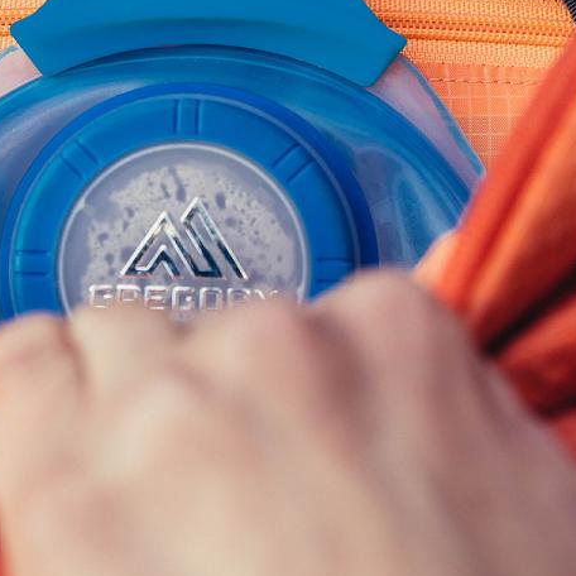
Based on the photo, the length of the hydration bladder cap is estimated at 90mm.
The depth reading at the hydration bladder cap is 497mm.
